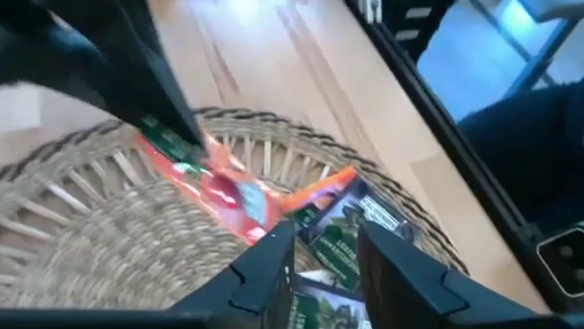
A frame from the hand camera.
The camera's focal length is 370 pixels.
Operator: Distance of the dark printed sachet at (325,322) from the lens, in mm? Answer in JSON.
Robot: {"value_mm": 222}
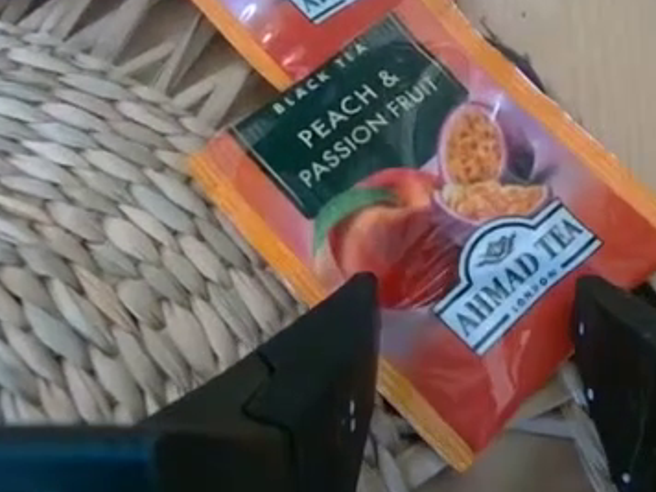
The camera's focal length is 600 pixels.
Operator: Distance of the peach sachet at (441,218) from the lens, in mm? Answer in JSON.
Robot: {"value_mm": 111}
